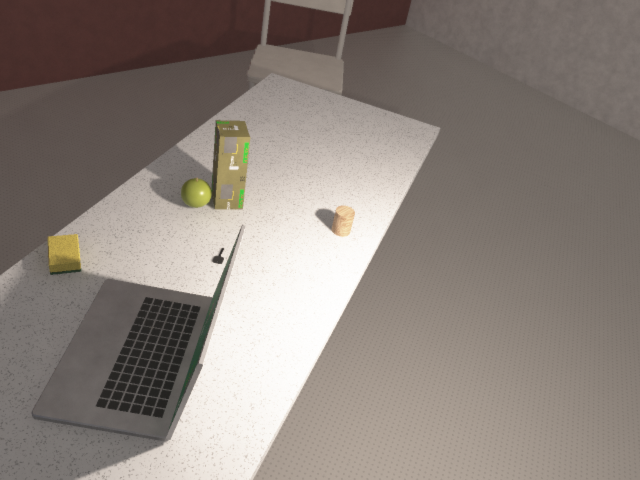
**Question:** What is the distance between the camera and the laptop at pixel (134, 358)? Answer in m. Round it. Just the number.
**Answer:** 1.1

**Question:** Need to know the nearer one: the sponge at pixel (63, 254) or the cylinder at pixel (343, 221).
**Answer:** sponge

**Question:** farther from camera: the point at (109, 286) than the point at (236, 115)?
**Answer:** No

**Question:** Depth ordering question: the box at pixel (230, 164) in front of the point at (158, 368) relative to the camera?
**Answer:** No

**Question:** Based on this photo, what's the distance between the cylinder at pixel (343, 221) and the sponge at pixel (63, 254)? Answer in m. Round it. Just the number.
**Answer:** 0.6

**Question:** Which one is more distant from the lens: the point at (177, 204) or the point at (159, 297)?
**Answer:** point at (177, 204)

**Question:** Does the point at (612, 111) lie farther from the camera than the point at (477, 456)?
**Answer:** Yes

